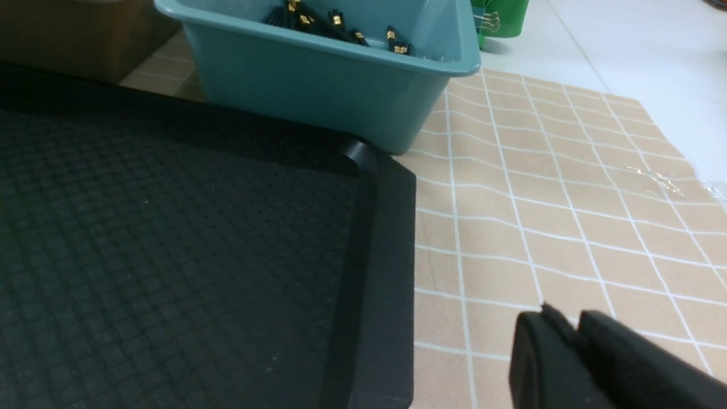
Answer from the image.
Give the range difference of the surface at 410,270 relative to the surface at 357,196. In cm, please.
-8.2 cm.
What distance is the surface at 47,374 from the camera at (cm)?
23.0 cm.
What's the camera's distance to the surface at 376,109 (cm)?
39.1 cm.
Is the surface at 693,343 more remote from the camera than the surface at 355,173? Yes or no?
No.
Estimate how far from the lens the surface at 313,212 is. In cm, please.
35.1 cm.
